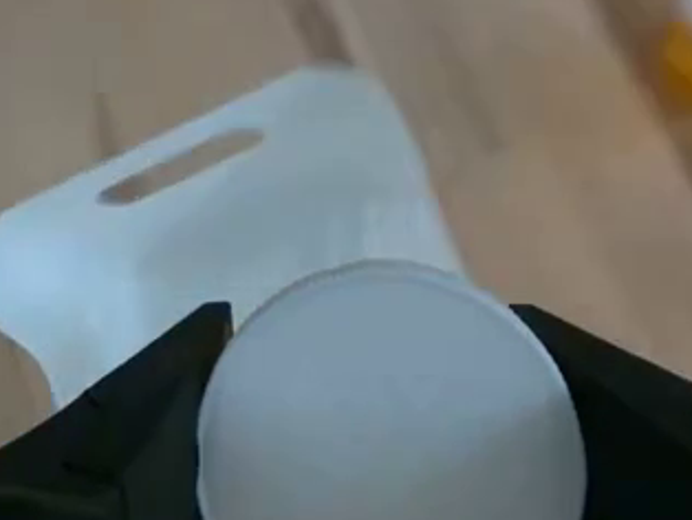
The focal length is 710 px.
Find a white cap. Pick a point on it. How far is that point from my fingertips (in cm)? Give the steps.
Where the fingertips would meet: pixel (376, 331), depth ≈ 10.9 cm
White cap: pixel (393, 461), depth ≈ 7.9 cm
Ahead = object depth − fingertip depth = 7.9 − 10.9 = -3.0 cm
Right of the fingertips ≈ -0.1 cm
Down from the fingertips ≈ 1.0 cm
Total distance = √(ahead² + right² + down²) = √((-3.0)² + (-0.1)² + 1.0²) = 3.2 cm
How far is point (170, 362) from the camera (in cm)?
8.3
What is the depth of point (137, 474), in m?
0.06
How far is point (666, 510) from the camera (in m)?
0.07
